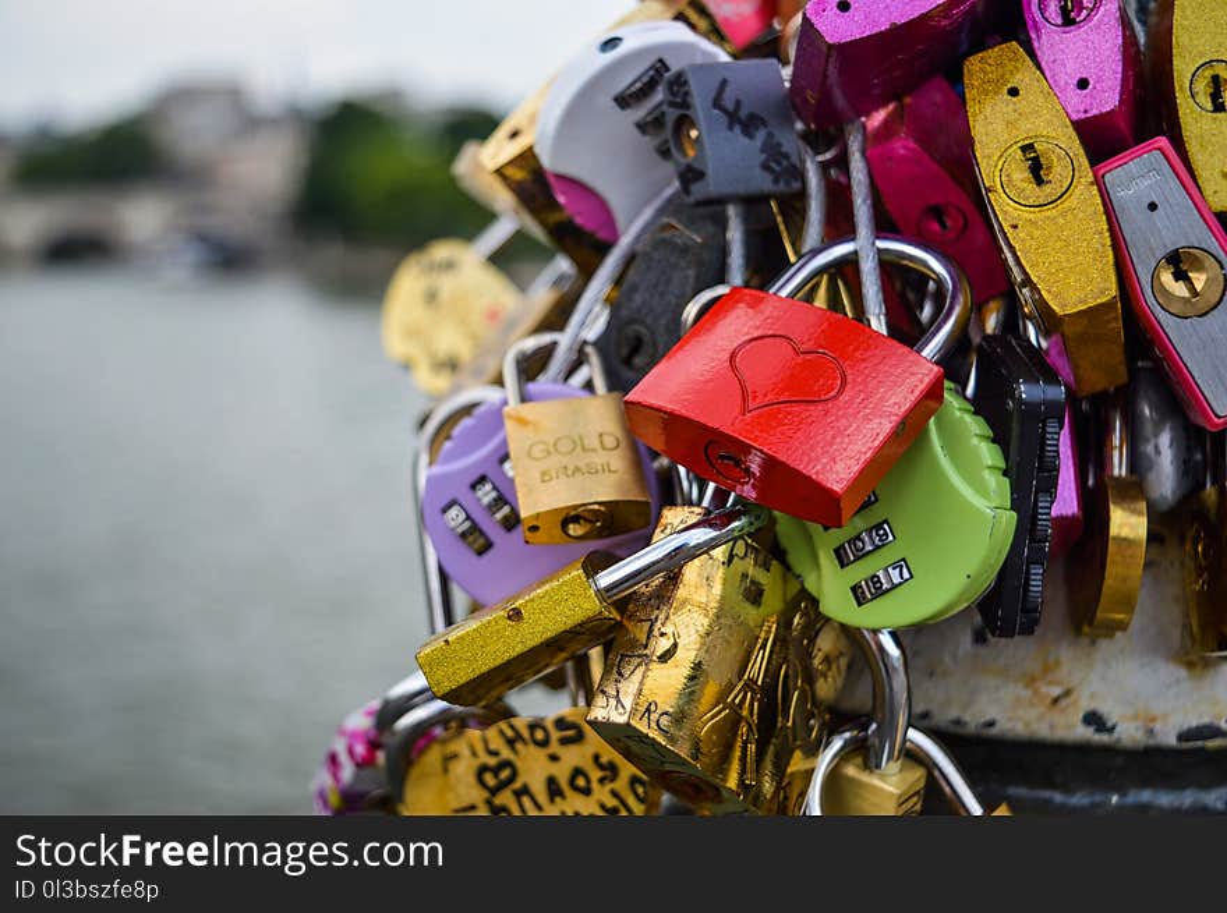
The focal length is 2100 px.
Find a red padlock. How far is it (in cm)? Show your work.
Pixel: (799, 389)
Opposite edges: (649, 445), (966, 325)
Size in pixels = √((966 - 649)² + (445 - 325)²) = 339 px
True size ≈ 5.3 cm
Depth = focal length × true size / size in pixels = 2100 × 5.3 / 339 = 32.8 cm
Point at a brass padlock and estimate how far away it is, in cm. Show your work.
Pixel: (1047, 212)
Opposite edges: (992, 48), (1106, 388)
Size in pixels = √((1106 - 992)² + (388 - 48)²) = 359 px
True size ≈ 5.8 cm
Depth = focal length × true size / size in pixels = 2100 × 5.8 / 359 = 33.9 cm
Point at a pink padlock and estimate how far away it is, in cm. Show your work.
Pixel: (934, 180)
Opposite edges: (901, 102), (985, 300)
Size in pixels = √((985 - 901)² + (300 - 102)²) = 215 px
True size ≈ 3.7 cm
Depth = focal length × true size / size in pixels = 2100 × 3.7 / 215 = 36.1 cm
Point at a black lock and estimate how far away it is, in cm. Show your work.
Pixel: (1028, 470)
Opposite edges: (1019, 339), (1022, 632)
Size in pixels = √((1022 - 1019)² + (632 - 339)²) = 293 px
True size ≈ 4.6 cm
Depth = focal length × true size / size in pixels = 2100 × 4.6 / 293 = 33.0 cm
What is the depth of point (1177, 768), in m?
0.371
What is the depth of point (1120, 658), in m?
0.364
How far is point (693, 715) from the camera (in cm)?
33.3
